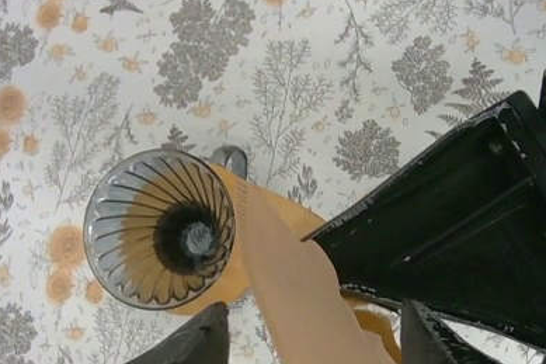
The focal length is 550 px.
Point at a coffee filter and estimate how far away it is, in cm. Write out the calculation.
Location: (312, 312)
Endpoints: (276, 352), (348, 304)
Size in pixels = √((348 − 276)² + (352 − 304)²) = 87 px
Real size ≈ 3.0 cm
Depth = focal length × real size ÷ size in pixels = 550 × 3.0 ÷ 87 = 19.0 cm
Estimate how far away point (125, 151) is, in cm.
55.8
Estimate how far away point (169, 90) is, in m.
0.558
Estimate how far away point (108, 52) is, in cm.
57.2
